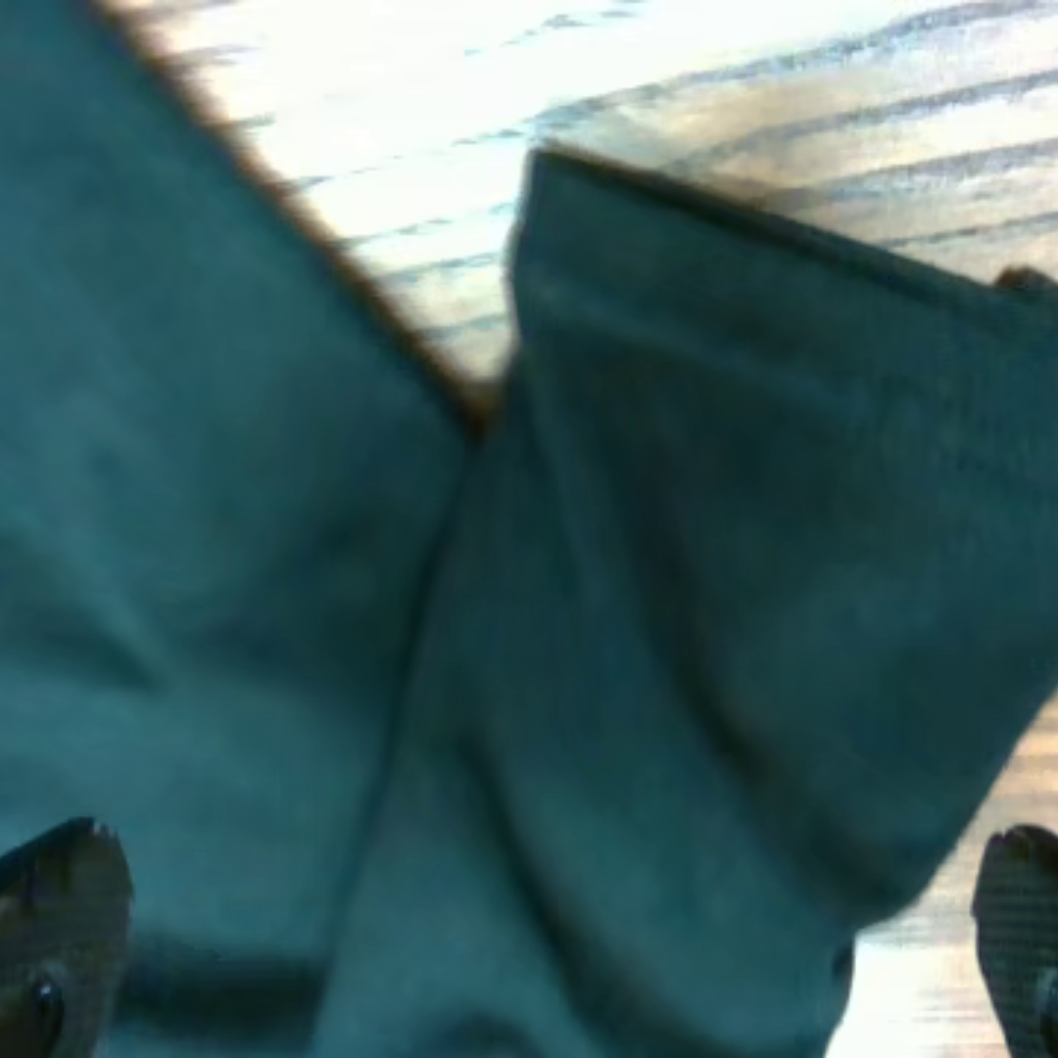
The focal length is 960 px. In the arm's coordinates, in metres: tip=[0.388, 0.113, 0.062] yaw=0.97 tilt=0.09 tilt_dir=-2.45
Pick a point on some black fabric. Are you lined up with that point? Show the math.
Black fabric: pixel (530, 706)
Spot straight below the gripper: (584, 587)
Gap right in the picture ≈ -0.009 m
Gap up in the picture ≈ -0.023 m
Picture right, in the arm's axes = (cos(yaw), sin(yaw)) = (cos(0.97), sin(0.97)) = (0.565, 0.825)
Picture up, in the arm's axes = (-sin(yaw), cos(yaw)) = (-0.825, 0.565)
Move = gap right × picture right + gap up × picture up = -0.009 × (0.565, 0.825) + (-0.023) × (-0.825, 0.565) = (0.014, -0.020) m
Goal = tip + move = (0.388, 0.113) + (0.014, -0.020) = (0.402, 0.093) m
Length of the move = √(0.014² + (-0.020)²) = 0.024 m
Lined up (within 0.02 m)? 0.024 ≥ 0.02, so no
